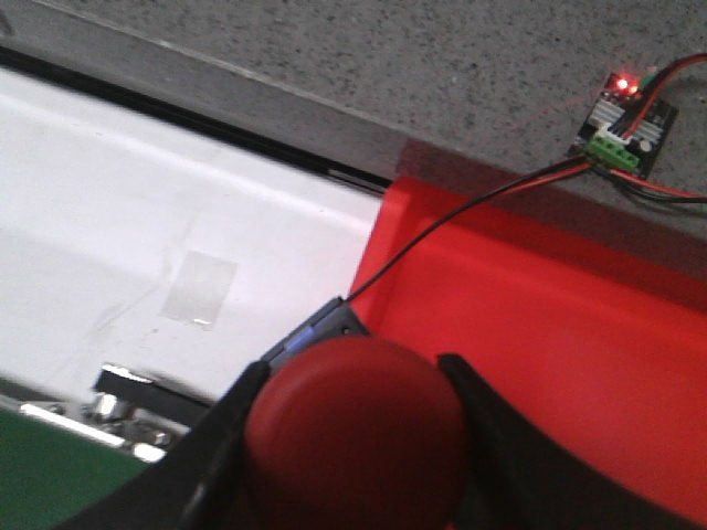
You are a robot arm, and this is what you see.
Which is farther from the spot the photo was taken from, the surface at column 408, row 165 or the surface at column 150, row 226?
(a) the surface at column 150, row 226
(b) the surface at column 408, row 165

(a) the surface at column 150, row 226

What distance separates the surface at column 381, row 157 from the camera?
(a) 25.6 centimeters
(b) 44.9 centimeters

(a) 25.6 centimeters

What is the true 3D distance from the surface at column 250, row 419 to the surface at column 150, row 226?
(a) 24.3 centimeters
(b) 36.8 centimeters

(a) 24.3 centimeters

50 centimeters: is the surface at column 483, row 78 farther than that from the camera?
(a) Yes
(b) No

(b) No

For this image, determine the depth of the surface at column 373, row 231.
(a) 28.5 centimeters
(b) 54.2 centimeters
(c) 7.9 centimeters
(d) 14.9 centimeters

(a) 28.5 centimeters

